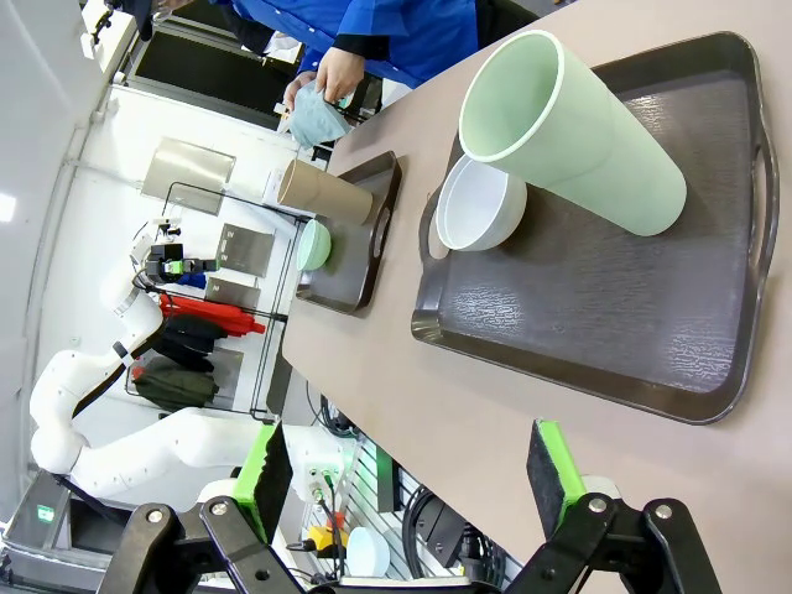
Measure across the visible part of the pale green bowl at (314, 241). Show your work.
True span: about 10.1 cm
Edges: (307, 271), (321, 224)
Apparent span = sqrt((321 - 307)^2 + (271 - 224)^2) = 49 px
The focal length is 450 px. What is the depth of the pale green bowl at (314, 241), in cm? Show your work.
Depth = focal length * true span / apparent span = 450 * 10.1 / 49 = 92.8 cm
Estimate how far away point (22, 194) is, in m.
2.46
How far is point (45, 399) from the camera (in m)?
0.72
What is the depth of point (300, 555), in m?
1.00
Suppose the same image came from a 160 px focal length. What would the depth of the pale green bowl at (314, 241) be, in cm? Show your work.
Depth = focal length * true span / apparent span = 160 * 10.1 / 49 = 33.0 cm
